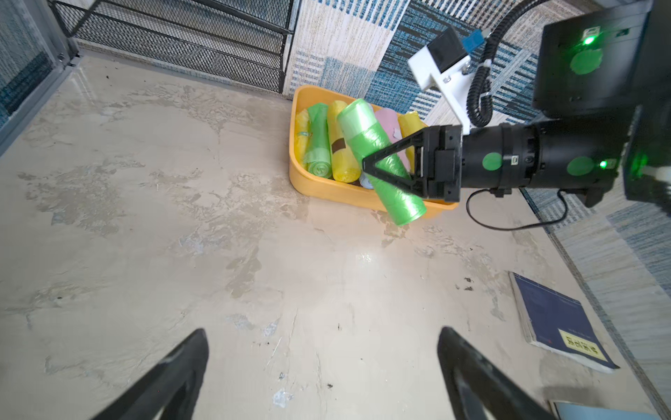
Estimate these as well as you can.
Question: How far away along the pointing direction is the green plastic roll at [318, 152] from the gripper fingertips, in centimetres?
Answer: 31.7 cm

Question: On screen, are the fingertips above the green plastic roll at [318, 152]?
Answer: Nope

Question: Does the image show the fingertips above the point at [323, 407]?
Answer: Yep

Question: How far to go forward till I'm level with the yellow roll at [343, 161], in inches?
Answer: 11.1 in

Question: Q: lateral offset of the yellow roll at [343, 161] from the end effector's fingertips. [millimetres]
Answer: Right: 29 mm

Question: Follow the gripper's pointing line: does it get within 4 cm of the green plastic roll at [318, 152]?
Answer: Yep

